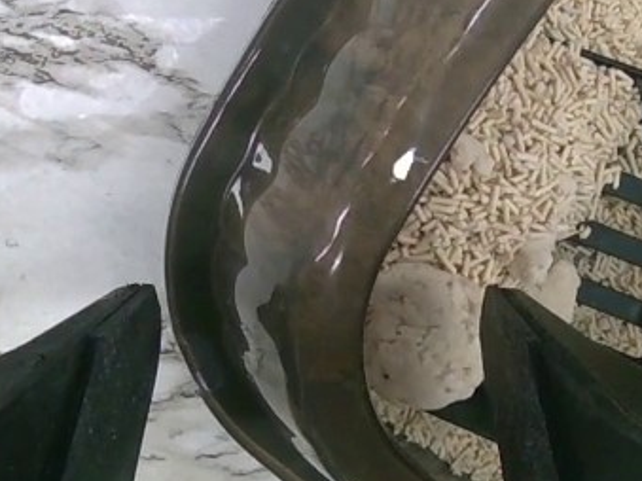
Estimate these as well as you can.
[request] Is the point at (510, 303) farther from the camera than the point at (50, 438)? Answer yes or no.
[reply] yes
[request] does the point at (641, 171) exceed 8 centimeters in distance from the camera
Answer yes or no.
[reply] yes
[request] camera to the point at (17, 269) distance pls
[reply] approximately 23.1 centimeters
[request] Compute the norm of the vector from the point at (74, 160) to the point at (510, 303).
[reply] approximately 15.0 centimeters
